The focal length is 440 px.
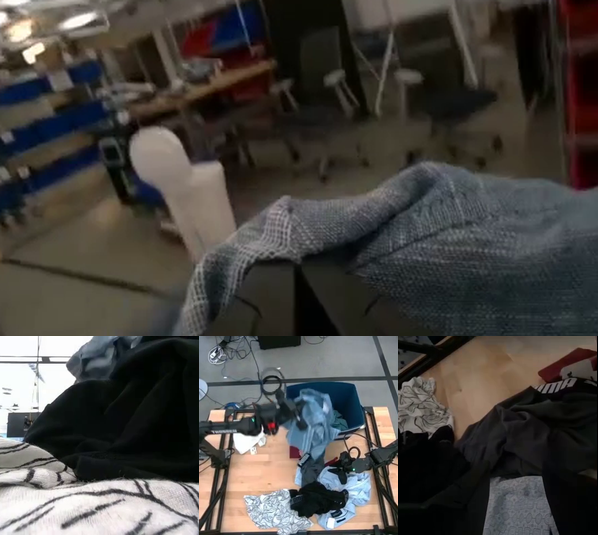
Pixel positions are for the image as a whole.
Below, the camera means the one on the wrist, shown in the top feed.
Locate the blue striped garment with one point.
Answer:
[461, 257]

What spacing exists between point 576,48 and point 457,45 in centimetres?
183.5

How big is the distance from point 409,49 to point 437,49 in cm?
21.3

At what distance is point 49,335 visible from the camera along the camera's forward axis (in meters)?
2.447

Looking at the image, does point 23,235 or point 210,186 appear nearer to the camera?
point 210,186

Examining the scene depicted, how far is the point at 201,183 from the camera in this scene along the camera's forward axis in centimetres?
221.7

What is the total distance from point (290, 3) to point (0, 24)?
3.112 m

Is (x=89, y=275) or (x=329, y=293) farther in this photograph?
(x=89, y=275)

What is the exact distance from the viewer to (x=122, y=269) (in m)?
3.036

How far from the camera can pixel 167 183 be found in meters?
2.160

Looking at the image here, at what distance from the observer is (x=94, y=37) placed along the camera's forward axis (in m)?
4.568

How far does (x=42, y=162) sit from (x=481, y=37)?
362.6cm

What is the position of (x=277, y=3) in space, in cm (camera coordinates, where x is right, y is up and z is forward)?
(-17.8, 131.9, 357.1)

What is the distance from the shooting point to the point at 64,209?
4.333 m

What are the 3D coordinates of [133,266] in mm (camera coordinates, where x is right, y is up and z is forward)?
(-1198, -707, 3040)

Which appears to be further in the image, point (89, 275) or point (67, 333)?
point (89, 275)

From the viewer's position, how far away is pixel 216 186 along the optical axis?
2.279 m

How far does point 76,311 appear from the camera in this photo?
8.620 feet
